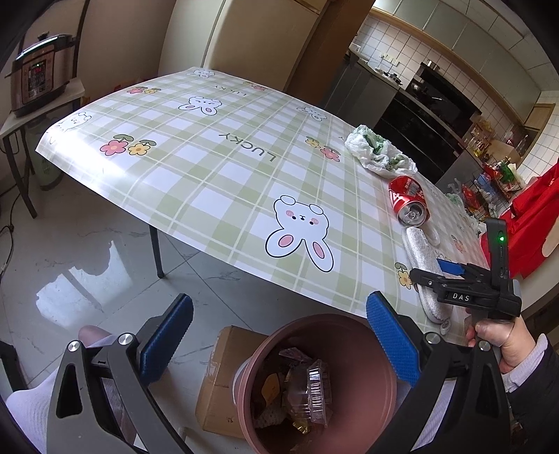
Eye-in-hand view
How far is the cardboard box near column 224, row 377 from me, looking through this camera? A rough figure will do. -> Roughly 40cm.
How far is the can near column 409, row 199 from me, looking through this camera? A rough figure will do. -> Roughly 30cm.
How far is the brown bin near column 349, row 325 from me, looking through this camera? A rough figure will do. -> Roughly 30cm.
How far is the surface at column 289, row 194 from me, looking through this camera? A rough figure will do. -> Roughly 26cm.
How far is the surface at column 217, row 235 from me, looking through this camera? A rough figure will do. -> Roughly 19cm.
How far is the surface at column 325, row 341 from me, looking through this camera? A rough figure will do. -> Roughly 36cm.
